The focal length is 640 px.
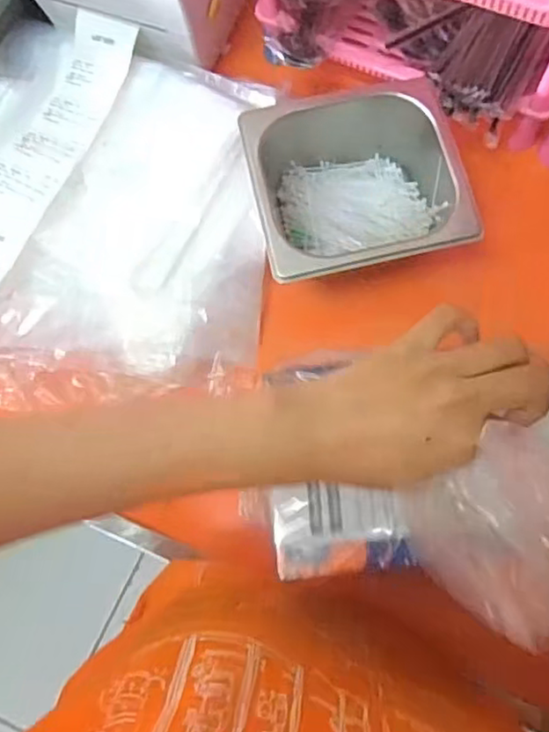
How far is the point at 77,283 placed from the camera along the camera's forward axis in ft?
1.94

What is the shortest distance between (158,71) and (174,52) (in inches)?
1.01

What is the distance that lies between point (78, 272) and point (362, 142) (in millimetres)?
294

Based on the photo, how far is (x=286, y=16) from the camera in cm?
58.8

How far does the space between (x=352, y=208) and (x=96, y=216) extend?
236 mm

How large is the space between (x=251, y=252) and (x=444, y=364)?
32.3cm

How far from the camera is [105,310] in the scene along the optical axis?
583 mm

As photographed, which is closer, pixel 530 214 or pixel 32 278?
pixel 32 278

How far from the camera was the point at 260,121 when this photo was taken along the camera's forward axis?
21.21 inches

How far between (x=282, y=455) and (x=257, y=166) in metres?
0.30

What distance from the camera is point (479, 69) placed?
1.849ft

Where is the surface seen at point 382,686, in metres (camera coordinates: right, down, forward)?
(0.049, 0.140, 0.305)

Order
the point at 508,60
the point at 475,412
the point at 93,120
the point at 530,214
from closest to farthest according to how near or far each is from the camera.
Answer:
the point at 475,412 → the point at 508,60 → the point at 93,120 → the point at 530,214

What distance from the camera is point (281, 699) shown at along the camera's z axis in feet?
0.85

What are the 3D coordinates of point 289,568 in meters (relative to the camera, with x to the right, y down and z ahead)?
(0.010, 0.104, 0.355)

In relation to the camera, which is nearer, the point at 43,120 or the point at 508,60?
the point at 508,60

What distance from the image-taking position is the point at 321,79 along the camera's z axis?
0.60m

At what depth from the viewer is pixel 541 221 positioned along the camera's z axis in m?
0.67

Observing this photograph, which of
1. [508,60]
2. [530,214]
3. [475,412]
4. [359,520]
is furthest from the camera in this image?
[530,214]

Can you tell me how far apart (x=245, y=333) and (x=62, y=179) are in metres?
0.22

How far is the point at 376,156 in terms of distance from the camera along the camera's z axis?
614 mm

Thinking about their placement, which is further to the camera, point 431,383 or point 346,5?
point 346,5

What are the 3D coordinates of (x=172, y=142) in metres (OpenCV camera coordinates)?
(-0.097, -0.214, 0.602)
